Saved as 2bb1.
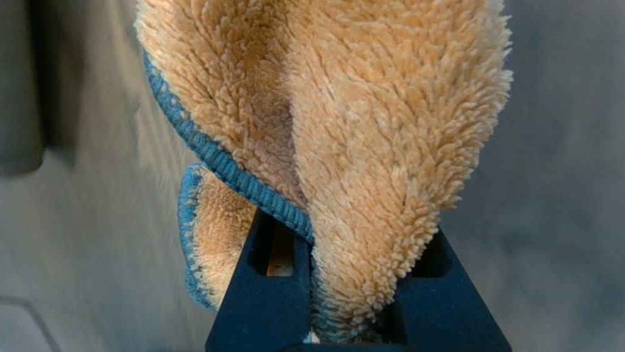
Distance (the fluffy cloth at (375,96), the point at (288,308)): 41 millimeters
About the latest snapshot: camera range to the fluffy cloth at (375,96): 65 millimeters
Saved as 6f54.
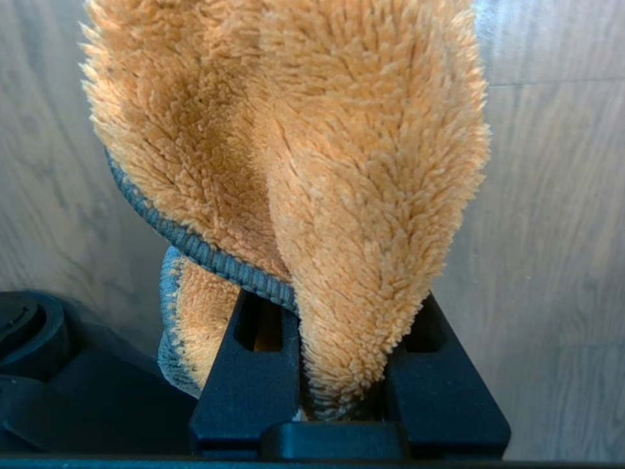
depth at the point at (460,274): 478 millimeters
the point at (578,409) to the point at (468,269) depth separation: 98 millimeters
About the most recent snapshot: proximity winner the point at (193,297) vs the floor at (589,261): The point at (193,297)
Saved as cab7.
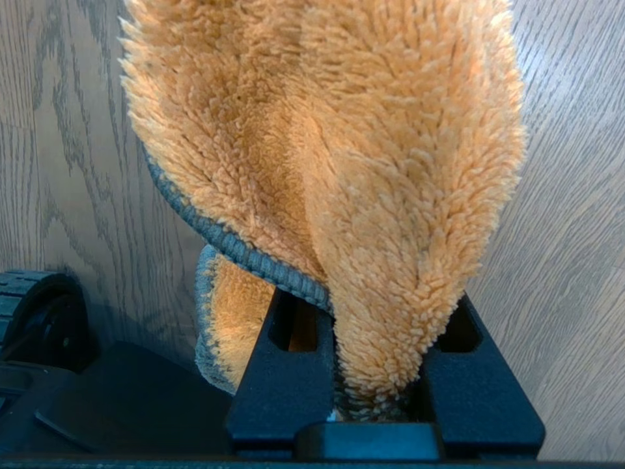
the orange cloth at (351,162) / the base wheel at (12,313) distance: 458 millimeters
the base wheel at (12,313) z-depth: 406 millimeters
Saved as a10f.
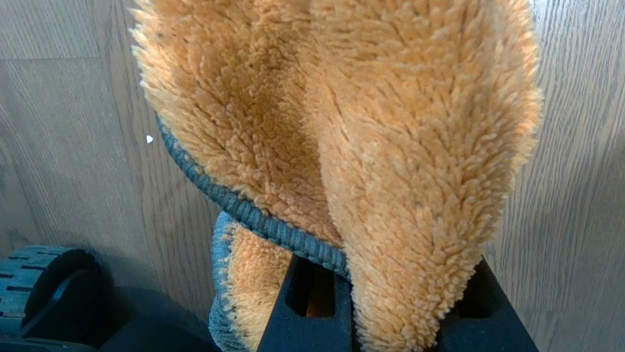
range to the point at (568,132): 398 millimeters
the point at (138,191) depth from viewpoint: 478 millimeters
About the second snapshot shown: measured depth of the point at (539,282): 486 millimeters
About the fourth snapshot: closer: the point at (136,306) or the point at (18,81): The point at (18,81)
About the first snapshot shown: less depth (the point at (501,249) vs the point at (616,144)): The point at (616,144)
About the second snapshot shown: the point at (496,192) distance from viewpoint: 438 millimeters
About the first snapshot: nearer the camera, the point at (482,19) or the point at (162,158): The point at (482,19)
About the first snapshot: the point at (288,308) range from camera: 74 millimeters
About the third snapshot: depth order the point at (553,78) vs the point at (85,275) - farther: The point at (85,275)
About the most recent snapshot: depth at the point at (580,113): 390 millimeters
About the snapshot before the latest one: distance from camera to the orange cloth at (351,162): 66 millimeters
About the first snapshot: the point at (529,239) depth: 210 millimeters
